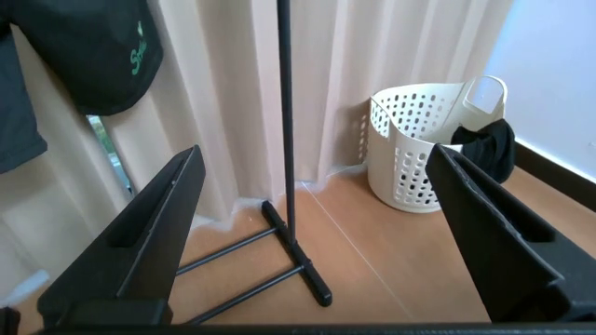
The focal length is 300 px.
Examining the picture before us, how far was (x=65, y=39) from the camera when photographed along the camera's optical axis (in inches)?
15.74

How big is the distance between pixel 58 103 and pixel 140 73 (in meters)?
0.185

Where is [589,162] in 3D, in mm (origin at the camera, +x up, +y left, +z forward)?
(16, -1026, 1049)

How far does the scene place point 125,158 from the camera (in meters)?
0.710

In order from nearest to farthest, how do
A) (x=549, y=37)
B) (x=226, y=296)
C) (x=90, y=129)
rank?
1. (x=90, y=129)
2. (x=226, y=296)
3. (x=549, y=37)

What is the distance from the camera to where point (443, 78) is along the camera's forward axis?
3.808ft

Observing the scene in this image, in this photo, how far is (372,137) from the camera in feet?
3.308

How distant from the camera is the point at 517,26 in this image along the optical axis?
111.0 centimetres

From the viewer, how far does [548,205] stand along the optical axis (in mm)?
1096

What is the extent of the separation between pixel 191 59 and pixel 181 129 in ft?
0.605

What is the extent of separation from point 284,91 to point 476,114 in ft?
2.552

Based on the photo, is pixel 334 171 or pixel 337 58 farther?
pixel 334 171

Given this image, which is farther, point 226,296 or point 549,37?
point 549,37

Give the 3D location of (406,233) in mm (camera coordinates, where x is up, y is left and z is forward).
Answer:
(-221, -375, 1017)

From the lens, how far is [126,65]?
50.4cm

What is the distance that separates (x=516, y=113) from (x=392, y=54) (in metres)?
0.619

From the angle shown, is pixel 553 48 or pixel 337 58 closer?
pixel 337 58

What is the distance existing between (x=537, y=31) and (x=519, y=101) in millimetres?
256

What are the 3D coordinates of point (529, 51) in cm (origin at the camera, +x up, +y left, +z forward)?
(42.2, -85.9, 110.1)

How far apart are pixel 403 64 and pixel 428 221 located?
21.77 inches

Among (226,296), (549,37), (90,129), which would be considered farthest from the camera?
(549,37)

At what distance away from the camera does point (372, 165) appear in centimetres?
107.7

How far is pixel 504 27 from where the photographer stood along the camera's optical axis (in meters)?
1.143
